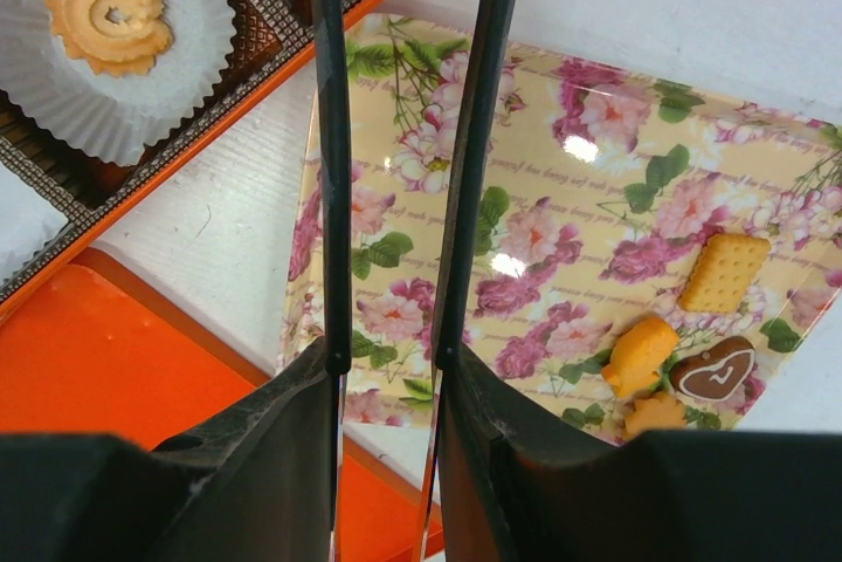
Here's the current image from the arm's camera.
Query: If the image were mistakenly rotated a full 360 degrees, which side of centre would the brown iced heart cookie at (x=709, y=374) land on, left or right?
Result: right
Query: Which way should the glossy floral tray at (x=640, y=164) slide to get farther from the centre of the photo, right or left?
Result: right
